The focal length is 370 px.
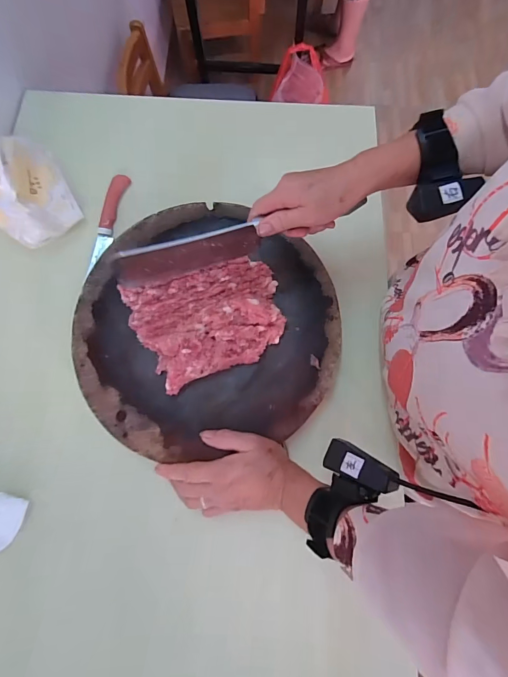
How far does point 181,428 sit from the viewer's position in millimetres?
448

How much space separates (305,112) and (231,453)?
0.52 m

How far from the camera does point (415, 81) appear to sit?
4.527 feet

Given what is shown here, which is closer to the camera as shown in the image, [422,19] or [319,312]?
[319,312]

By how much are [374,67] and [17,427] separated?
5.634 ft

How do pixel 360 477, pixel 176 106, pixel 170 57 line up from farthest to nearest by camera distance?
pixel 170 57 > pixel 176 106 > pixel 360 477

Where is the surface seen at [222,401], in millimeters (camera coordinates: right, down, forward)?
(-36, 69, 455)

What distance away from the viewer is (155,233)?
491 mm

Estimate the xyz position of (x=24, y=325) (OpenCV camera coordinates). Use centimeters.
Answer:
(-36.6, -2.8, 60.5)

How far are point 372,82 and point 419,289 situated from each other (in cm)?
152.4

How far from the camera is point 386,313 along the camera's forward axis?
43.3cm

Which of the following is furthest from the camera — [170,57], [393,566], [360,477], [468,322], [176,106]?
[170,57]

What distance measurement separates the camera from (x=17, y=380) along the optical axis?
1.936ft

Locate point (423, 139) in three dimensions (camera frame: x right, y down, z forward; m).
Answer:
(0.162, -0.191, 0.316)

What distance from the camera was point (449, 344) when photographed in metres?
0.27

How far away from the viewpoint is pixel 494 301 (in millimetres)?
224

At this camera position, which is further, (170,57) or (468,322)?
(170,57)

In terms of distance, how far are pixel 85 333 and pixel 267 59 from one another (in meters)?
1.52

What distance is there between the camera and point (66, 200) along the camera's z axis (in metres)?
0.52

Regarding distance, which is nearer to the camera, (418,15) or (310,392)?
(310,392)

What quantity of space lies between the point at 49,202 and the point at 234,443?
16.41 inches

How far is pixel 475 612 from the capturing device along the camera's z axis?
241 mm

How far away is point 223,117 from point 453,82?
142.8 cm
